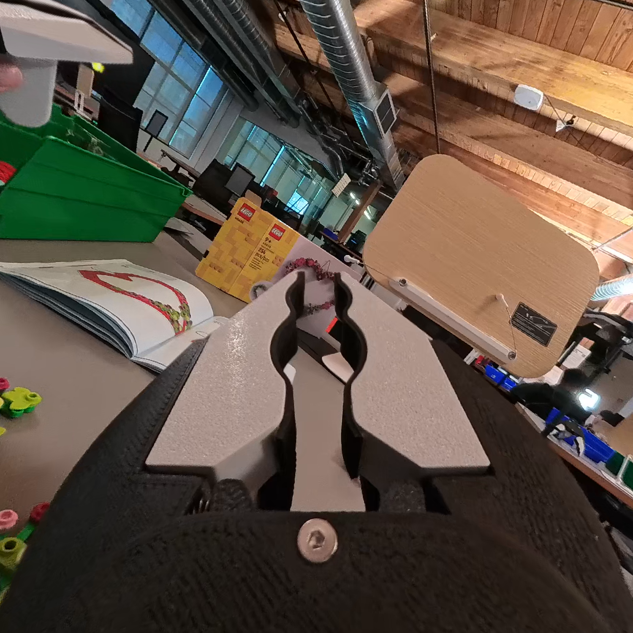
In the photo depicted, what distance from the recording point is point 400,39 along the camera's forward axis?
3.394m

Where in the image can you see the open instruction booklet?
(104, 303)

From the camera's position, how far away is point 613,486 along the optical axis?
1.356m

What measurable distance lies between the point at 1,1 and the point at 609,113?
392.2 centimetres

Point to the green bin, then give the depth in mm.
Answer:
(82, 202), 345 mm

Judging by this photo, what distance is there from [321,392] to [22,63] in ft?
1.221

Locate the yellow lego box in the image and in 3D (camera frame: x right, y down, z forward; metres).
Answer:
(248, 250), at (-0.105, -0.103, 0.523)

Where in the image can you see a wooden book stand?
(476, 263)

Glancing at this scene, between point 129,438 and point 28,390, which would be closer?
point 129,438

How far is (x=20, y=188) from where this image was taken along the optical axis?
0.273 m

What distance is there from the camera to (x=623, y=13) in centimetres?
232.1

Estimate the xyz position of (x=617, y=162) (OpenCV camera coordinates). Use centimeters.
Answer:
(331.5, -170.7, 366.6)

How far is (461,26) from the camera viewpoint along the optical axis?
3179 millimetres

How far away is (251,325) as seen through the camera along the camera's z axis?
102mm

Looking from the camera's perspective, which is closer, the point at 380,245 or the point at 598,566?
the point at 598,566

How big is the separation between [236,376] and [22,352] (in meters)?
0.199

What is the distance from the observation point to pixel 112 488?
0.062 metres

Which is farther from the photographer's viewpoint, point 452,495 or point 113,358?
point 113,358

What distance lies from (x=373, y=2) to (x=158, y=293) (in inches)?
184.79

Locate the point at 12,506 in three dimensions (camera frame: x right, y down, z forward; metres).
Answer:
(-0.120, 0.075, 0.138)

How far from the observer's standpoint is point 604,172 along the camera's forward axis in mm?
3713
